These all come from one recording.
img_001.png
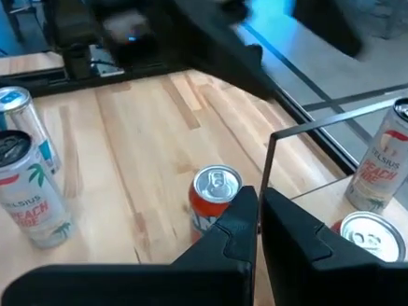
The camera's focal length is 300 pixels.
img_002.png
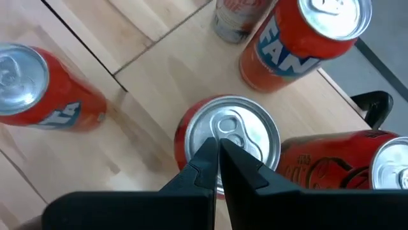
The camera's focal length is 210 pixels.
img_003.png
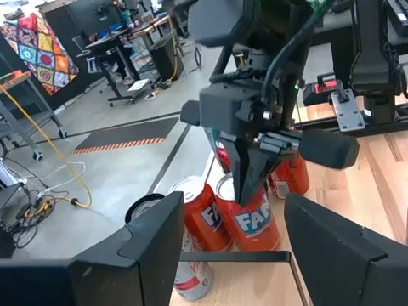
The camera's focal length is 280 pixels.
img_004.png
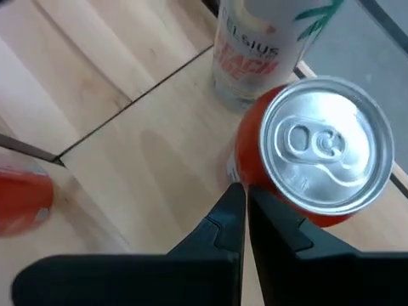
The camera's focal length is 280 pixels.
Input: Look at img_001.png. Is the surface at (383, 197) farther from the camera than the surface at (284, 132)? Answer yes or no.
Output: Yes
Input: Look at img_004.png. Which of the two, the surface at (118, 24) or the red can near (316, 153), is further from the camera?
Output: surface at (118, 24)
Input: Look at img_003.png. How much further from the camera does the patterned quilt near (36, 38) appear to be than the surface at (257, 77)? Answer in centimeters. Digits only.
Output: 481.6
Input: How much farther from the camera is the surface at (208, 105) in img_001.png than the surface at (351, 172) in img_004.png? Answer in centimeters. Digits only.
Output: 51.9
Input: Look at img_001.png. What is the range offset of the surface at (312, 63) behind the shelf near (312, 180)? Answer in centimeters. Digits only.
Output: 197.7
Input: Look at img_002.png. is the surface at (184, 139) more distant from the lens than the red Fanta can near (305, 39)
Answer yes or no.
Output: No
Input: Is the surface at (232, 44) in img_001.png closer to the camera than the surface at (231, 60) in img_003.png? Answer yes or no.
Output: Yes
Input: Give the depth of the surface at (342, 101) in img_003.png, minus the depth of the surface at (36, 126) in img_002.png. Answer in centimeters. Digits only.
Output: 51.2
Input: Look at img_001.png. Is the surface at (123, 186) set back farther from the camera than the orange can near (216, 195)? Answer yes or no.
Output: Yes
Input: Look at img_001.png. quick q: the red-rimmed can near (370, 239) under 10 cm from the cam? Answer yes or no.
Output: No
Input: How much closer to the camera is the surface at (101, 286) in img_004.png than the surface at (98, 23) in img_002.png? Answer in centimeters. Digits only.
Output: 25.3
